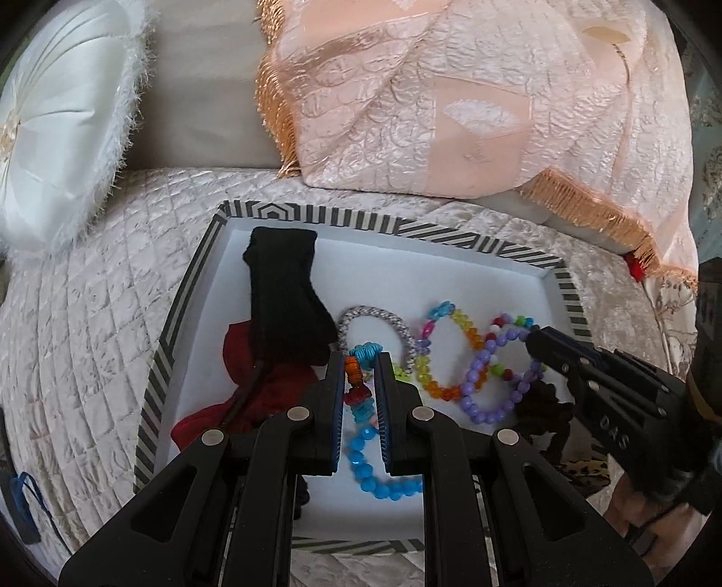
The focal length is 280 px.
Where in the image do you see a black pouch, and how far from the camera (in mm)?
[282,294], 160 mm

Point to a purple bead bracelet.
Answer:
(492, 384)

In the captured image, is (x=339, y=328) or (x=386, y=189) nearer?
(x=339, y=328)

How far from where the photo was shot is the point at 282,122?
240 mm

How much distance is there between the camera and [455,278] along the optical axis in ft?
0.765

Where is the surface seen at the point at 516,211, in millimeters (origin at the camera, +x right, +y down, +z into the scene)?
(205, -109, 305)

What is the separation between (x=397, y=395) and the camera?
8.8 centimetres

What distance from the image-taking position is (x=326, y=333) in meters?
0.168

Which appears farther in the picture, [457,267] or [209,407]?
[457,267]

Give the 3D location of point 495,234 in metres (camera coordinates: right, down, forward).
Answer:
(0.160, -0.072, 0.290)

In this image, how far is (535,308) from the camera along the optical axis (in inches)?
9.13

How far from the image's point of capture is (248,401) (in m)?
0.140

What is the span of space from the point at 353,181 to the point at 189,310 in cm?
20.0

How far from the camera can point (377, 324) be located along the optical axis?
0.200m

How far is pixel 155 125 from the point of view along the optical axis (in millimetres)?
252

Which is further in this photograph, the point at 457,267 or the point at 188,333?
the point at 457,267

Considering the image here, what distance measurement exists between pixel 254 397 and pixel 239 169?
0.299 metres

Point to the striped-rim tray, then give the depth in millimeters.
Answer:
(451, 233), 219 millimeters

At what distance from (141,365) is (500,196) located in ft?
1.312

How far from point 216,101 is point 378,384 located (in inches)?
14.02
